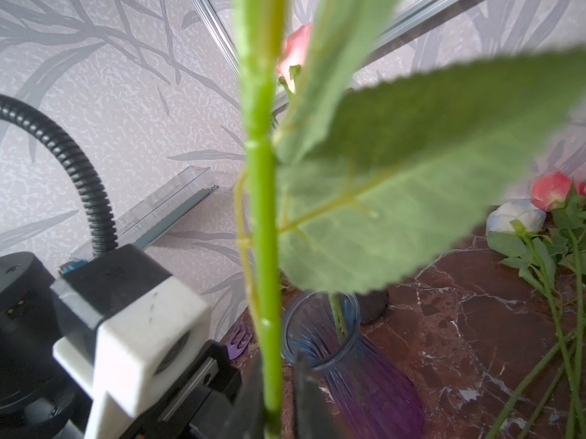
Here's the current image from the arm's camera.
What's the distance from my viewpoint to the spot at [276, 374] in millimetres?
75
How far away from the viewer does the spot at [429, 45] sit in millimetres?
480
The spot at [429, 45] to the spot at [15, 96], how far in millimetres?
827
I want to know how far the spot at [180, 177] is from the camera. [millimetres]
681
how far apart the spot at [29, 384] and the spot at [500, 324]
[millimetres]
527
